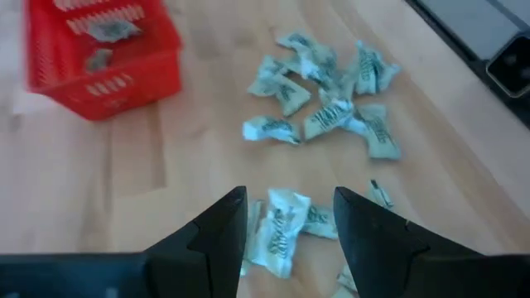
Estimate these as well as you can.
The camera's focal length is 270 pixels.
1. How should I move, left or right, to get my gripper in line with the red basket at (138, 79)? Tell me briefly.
That's left.
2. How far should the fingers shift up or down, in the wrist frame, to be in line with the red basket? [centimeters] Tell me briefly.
Roughly 3.6 centimetres up.
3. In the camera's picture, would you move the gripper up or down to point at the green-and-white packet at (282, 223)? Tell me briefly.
In the picture, down.
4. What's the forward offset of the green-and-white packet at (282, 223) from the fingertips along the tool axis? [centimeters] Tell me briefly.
4.9 centimetres.
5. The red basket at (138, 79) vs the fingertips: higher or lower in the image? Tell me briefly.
The red basket at (138, 79) is higher in the image.
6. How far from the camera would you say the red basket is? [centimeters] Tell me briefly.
Estimated at 21.9 centimetres.
